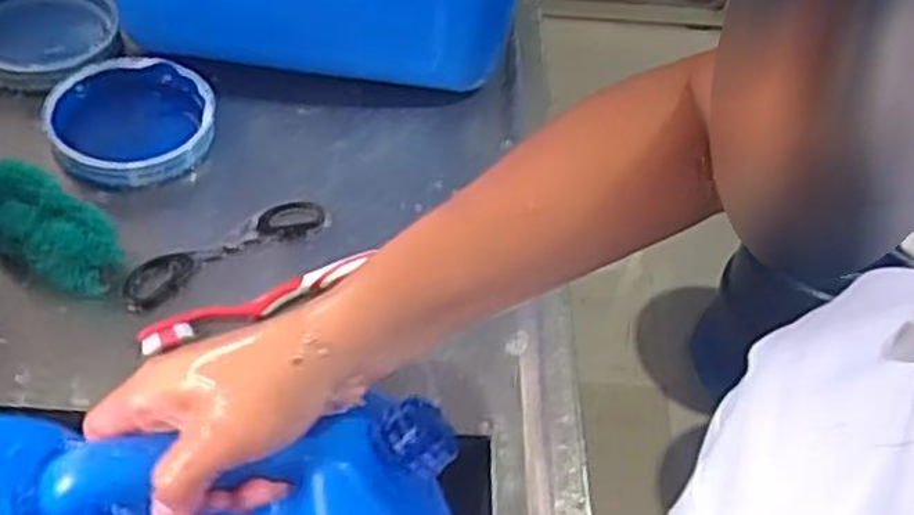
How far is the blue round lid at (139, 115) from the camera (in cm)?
68.2
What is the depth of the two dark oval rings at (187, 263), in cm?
63.4
